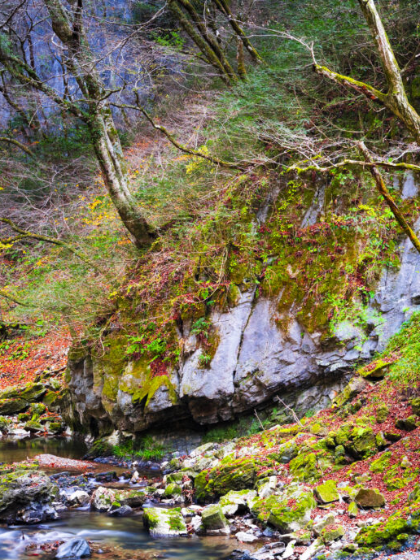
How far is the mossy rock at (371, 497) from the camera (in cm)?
608.2
